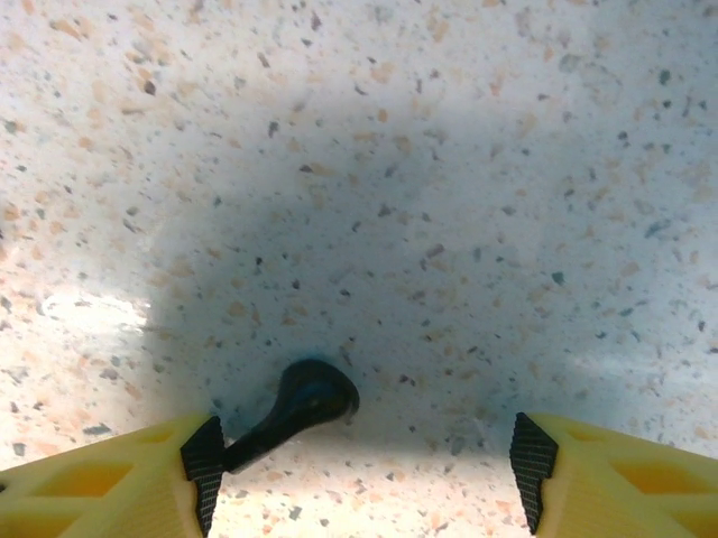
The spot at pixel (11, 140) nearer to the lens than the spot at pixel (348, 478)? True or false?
true

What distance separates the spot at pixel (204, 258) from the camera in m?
0.084 m

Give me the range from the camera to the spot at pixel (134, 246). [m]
0.083 m

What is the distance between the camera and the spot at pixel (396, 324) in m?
0.090 m

